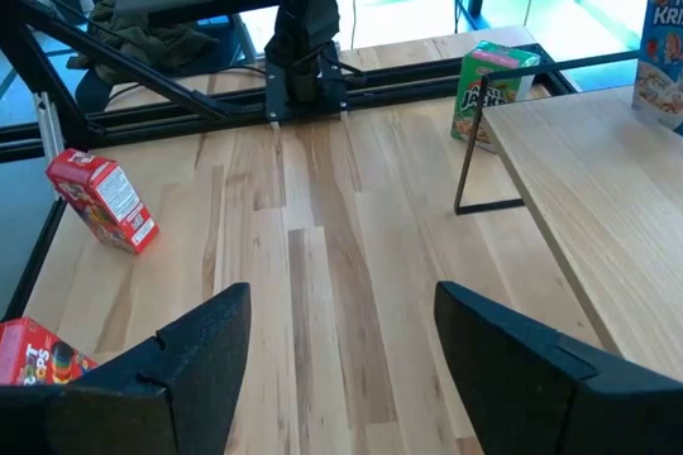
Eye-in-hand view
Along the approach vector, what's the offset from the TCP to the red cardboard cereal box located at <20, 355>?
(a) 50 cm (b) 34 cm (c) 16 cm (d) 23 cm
c
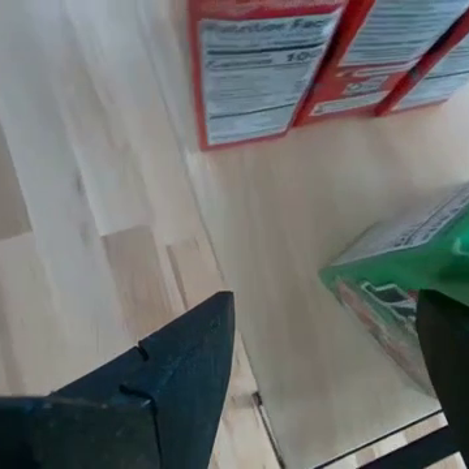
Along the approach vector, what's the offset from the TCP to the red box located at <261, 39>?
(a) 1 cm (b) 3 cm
b
